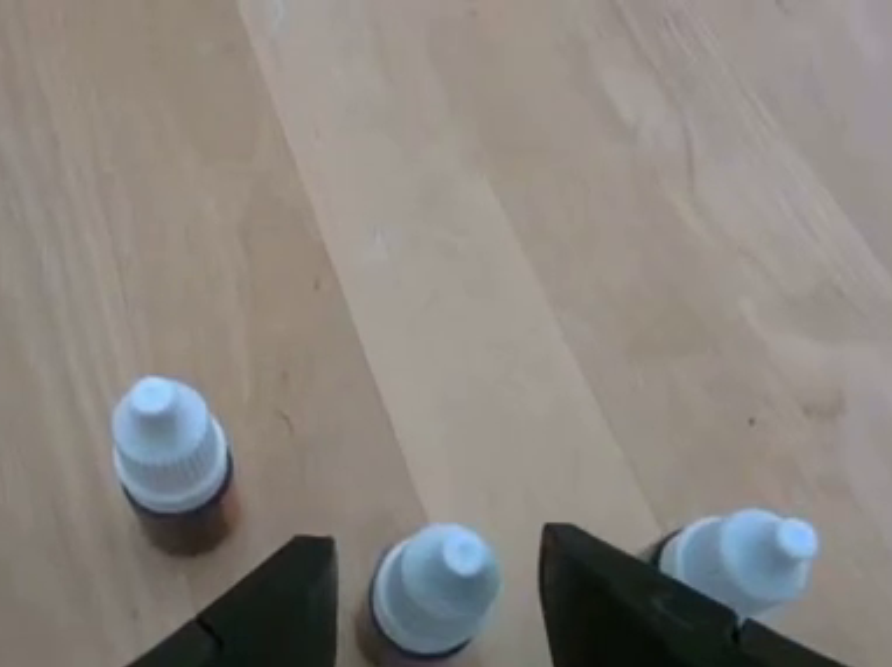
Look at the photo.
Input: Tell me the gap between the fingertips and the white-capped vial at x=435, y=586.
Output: 0.7 cm
